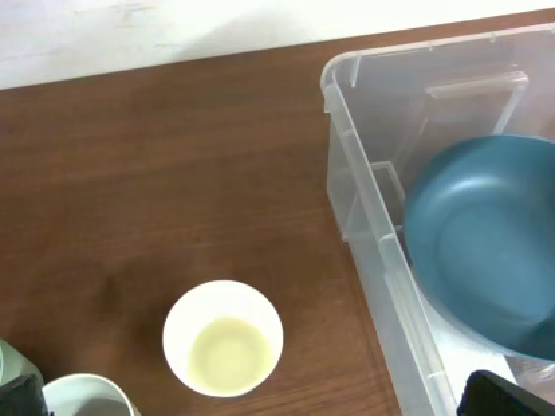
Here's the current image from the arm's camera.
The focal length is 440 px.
<question>Assuming the fingertips can cover 23 cm in a straight line, is the container at column 532, row 81 close enough for them to reach?
1) Yes
2) No</question>
<answer>2)</answer>
<question>Is the bluish dish at column 542, row 259 to the left of the robot's fingers?
1) Yes
2) No</question>
<answer>2)</answer>
<question>Using the container at column 532, row 81 as the origin, is the bluish dish at column 542, row 259 up or down along the image's vertical axis?
1) down
2) up</question>
<answer>1)</answer>
